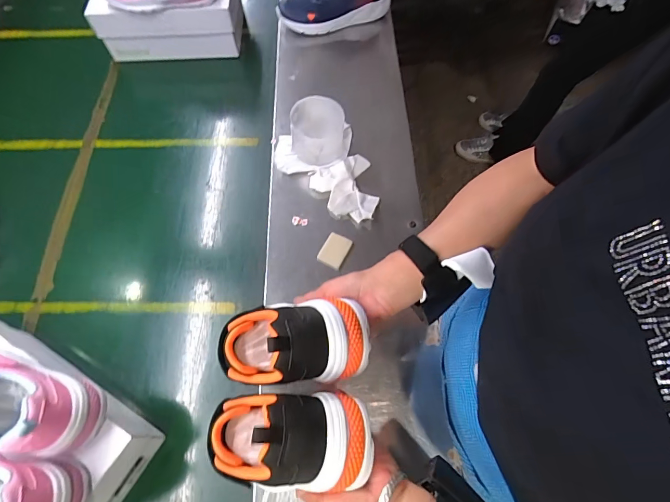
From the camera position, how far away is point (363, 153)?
0.712 metres

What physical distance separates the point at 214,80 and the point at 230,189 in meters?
0.372

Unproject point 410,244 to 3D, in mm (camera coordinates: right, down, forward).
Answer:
(80, -7, 395)

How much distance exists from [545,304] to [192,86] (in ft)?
3.030

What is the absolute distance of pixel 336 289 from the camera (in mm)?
401

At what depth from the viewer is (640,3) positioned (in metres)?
0.876

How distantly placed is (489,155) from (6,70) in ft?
5.042

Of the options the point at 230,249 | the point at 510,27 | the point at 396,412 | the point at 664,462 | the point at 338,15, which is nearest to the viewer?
the point at 664,462

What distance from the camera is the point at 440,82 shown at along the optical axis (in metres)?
1.806

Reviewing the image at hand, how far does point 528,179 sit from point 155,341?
551 mm

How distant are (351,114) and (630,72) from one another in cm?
90.5

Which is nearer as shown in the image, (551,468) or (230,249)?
(551,468)

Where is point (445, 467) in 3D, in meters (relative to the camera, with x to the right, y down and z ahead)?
(0.105, 0.206, 0.355)

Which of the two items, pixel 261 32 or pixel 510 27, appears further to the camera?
pixel 510 27

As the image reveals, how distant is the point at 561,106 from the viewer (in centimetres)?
120.5

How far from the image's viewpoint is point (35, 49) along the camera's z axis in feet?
2.957

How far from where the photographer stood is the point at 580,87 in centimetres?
114.7

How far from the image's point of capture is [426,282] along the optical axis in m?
0.379

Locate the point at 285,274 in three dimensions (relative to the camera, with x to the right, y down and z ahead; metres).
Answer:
(-0.081, 0.039, 0.612)

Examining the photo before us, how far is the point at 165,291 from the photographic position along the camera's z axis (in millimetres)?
620

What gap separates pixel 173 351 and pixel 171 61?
0.664 metres

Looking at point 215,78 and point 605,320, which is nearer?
point 605,320

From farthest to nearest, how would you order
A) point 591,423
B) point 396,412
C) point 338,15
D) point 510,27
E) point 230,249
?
point 510,27, point 338,15, point 230,249, point 396,412, point 591,423
